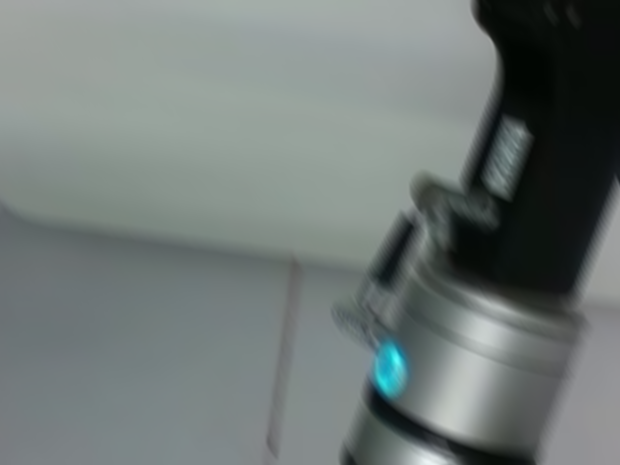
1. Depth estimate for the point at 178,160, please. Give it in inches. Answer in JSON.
{"answer_in": 27.4}
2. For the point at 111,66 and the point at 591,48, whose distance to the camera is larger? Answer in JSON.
{"answer": "point at 111,66"}
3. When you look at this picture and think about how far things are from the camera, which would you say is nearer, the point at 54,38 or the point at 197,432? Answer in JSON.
{"answer": "point at 54,38"}
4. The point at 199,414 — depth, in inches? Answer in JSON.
{"answer_in": 32.2}
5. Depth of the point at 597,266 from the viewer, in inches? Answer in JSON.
{"answer_in": 30.1}
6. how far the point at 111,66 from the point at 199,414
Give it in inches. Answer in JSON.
{"answer_in": 11.8}
